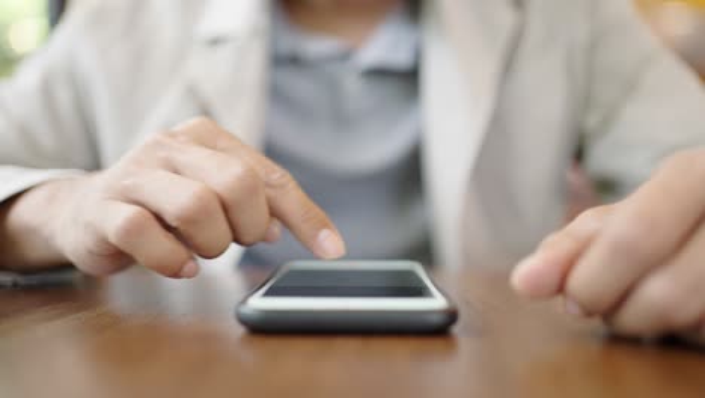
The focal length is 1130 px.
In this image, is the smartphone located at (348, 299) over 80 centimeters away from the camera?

no

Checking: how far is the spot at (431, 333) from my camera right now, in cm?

37.3 centimeters

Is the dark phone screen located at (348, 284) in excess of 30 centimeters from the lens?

yes

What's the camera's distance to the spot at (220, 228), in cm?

41.4 centimeters

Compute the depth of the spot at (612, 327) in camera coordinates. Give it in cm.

38.2 centimeters

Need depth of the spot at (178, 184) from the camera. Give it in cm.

41.4 centimeters

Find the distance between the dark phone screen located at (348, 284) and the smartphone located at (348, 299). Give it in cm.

3.5 centimeters

